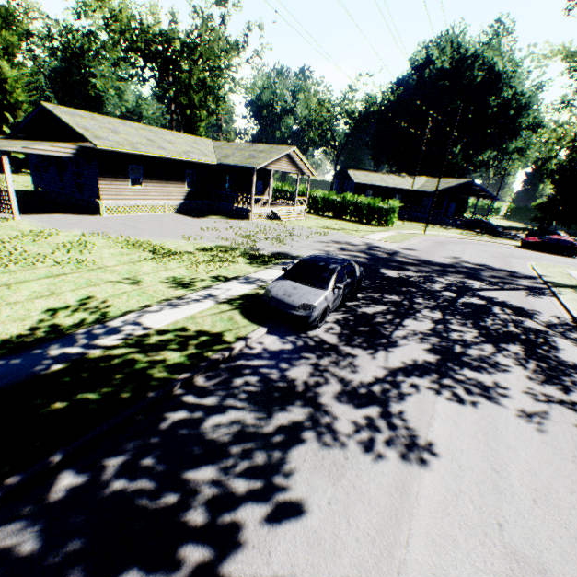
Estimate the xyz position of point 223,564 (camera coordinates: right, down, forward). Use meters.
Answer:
(-0.73, 3.10, 3.32)

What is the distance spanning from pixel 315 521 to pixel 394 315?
7716 millimetres

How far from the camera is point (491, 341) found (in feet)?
30.8

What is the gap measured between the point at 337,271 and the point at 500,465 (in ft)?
19.8

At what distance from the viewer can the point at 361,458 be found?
4.82 m

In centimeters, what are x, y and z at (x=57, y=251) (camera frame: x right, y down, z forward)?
(-978, -157, 1245)

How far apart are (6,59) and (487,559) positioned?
56652mm

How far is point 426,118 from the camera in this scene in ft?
177

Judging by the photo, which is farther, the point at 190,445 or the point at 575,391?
the point at 575,391

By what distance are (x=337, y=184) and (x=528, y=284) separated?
4160cm

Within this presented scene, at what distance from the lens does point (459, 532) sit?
395 centimetres

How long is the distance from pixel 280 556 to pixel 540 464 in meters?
4.80

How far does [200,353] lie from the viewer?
267 inches

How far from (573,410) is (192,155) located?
86.7 feet

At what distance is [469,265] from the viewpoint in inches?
776

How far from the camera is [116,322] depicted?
7607 millimetres

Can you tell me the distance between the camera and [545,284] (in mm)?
17273

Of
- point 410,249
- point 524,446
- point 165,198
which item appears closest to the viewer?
point 524,446

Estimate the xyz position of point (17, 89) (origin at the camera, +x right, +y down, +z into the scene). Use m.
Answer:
(-33.28, -24.38, 35.91)

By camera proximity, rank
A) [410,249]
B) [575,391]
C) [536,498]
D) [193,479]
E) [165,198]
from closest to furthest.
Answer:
[193,479] < [536,498] < [575,391] < [410,249] < [165,198]

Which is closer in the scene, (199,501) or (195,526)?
(195,526)

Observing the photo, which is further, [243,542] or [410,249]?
[410,249]

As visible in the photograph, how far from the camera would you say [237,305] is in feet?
31.0
